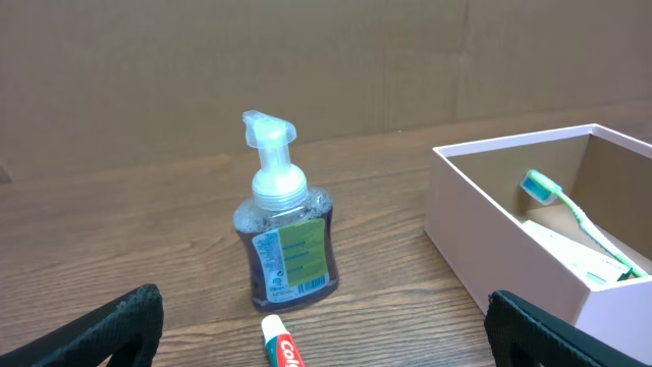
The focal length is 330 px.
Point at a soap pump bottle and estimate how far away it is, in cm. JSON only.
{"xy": [281, 218], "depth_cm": 25.2}
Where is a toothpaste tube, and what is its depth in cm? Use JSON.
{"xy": [281, 348], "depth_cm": 24.4}
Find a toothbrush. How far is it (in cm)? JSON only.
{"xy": [540, 187], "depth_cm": 34.9}
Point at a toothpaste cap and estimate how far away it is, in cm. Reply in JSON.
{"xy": [272, 326], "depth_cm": 26.3}
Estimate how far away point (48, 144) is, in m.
0.549
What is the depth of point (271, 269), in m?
0.268
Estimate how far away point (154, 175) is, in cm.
55.5
